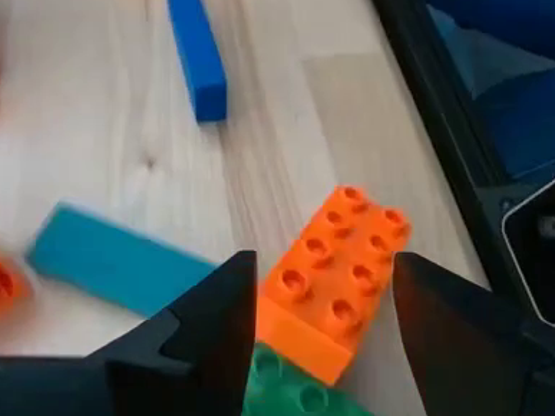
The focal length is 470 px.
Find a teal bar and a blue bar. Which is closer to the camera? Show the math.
Teal bar: pixel (116, 260), depth ≈ 15.8 cm
Blue bar: pixel (197, 46), depth ≈ 19.7 cm
Compare the depths: 15.8 < 19.7
Answer: teal bar
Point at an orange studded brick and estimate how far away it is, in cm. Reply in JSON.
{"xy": [337, 267], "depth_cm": 14.2}
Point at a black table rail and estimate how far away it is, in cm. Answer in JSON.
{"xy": [423, 59], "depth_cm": 23.2}
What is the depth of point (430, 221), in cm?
19.1
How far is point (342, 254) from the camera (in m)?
0.15
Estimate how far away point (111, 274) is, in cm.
15.6
